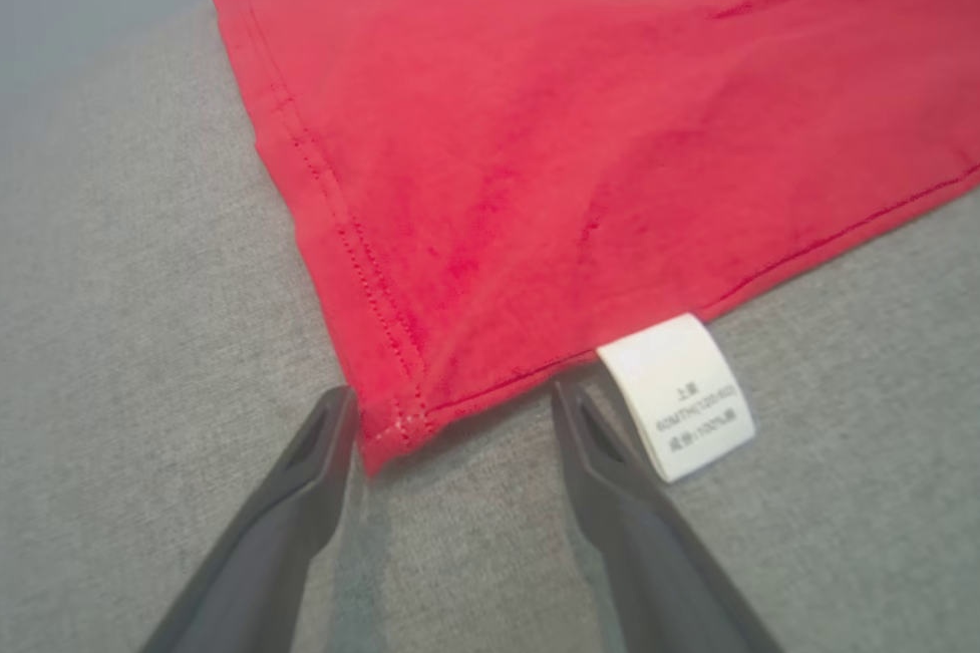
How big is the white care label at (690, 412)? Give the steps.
Real span ≈ 3.1 cm
Edges: (649, 328), (713, 460)
Span in pixels = √((713 - 649)² + (460 - 328)²) = 147 px
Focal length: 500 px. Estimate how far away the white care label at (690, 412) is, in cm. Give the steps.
Distance = focal length × real span / span in pixels = 500 × 3.1 / 147 = 10.5 cm
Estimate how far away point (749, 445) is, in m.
0.108
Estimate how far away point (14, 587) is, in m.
0.115
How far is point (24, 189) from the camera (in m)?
0.202
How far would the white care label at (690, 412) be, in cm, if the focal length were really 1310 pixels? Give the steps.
Distance = focal length × real span / span in pixels = 1310 × 3.1 / 147 = 27.6 cm
